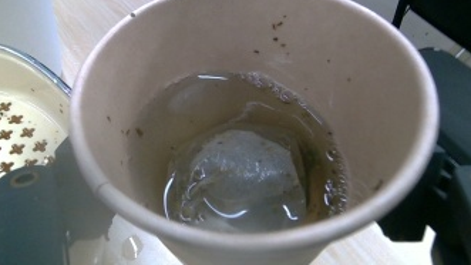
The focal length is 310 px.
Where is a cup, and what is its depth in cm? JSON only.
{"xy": [288, 32], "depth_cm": 11.2}
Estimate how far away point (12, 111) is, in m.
0.180
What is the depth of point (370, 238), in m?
0.274
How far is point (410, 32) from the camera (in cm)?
124.9
